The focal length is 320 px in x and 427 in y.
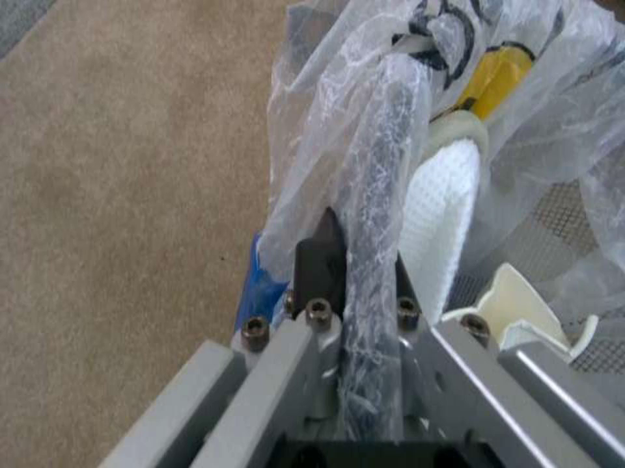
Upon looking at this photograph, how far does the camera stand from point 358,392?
0.284ft

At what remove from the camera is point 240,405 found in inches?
2.62

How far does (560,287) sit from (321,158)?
0.645ft

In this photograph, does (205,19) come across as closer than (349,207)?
No

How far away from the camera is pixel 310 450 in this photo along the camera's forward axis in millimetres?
64

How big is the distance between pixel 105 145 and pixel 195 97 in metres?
0.140

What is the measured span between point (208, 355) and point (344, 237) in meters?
0.053

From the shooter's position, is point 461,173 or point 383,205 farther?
point 461,173

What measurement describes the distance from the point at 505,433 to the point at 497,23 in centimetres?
10.2

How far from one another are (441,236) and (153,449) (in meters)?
0.125

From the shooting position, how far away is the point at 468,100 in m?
0.135

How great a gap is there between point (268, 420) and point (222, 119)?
1.586ft

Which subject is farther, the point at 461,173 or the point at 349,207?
the point at 461,173

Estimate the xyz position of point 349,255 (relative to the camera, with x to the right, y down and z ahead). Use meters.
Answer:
(0.011, 0.004, 0.098)

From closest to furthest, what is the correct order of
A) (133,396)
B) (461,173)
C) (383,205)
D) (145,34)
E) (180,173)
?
(383,205)
(461,173)
(133,396)
(180,173)
(145,34)

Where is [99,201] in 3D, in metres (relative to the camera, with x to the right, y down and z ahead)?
(-0.283, -0.034, 0.420)

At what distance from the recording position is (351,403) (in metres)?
0.087

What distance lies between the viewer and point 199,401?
0.069 meters

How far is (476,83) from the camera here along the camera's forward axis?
0.426 feet

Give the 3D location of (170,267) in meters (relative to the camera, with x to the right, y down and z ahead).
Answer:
(-0.181, 0.030, 0.404)

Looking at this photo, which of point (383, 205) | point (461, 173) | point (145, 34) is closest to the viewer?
point (383, 205)

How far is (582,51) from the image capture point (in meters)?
0.136

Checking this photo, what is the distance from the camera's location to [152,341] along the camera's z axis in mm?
369
